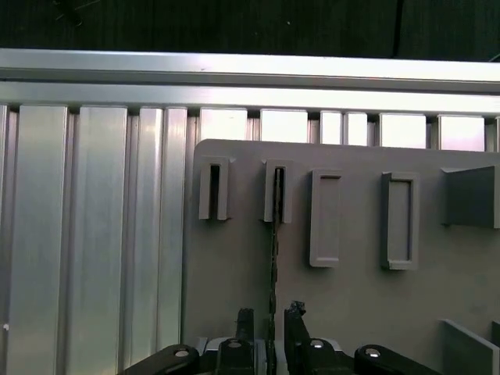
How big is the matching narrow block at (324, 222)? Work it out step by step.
Physical size ≈ 5.8 cm
Opposite edges: (324, 267), (326, 169)
Size in pixels = √((326 - 324)² + (267 - 169)²) = 98 px
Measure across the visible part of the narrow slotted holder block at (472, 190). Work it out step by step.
Physical size ≈ 3.2 cm
Opposite edges: (472, 169), (472, 226)
Size in pixels = 226 - 169 = 57 px
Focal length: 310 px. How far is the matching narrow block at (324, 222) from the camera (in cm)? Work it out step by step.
Depth = focal length · physical size / size in pixels = 310 · 5.8 / 98 = 18.3 cm
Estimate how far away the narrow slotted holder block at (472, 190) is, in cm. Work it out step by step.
Depth = focal length · physical size / size in pixels = 310 · 3.2 / 57 = 17.4 cm
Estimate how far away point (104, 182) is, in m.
0.199
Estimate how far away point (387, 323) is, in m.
0.193
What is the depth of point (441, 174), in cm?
19.5
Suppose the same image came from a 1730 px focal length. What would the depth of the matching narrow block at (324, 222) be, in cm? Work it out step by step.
Depth = focal length · physical size / size in pixels = 1730 · 5.8 / 98 = 102.4 cm
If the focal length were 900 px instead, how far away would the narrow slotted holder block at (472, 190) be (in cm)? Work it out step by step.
Depth = focal length · physical size / size in pixels = 900 · 3.2 / 57 = 50.5 cm
